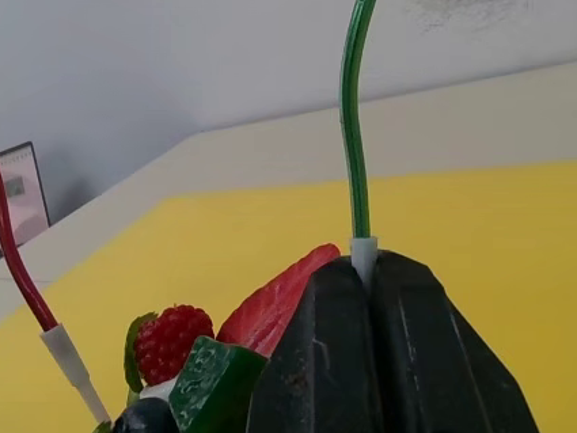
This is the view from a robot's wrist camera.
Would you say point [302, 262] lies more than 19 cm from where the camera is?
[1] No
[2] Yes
1
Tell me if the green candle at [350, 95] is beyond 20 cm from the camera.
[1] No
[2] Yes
1
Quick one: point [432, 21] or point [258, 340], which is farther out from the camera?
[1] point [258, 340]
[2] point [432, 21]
2
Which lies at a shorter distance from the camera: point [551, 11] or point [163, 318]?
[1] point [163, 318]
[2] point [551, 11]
1
